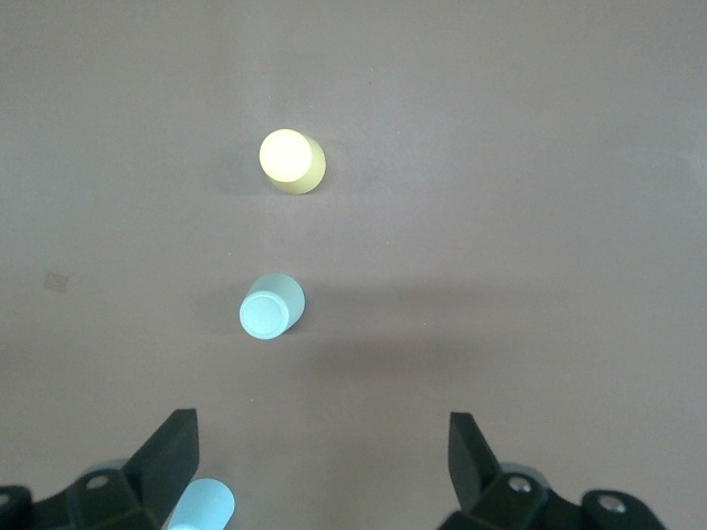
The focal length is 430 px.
1. How far should the hand move laterally to line up with the yellow cup near (x=293, y=162) (centimeters)? Count right as positive.
-5.4
2. Say the depth of the yellow cup near (x=293, y=162). Give it in centimeters.
46.0
3. What vertical correction in the tool frame aligns the tool tip with the yellow cup near (x=293, y=162) (centimeters)? Count down as positive.
-13.6
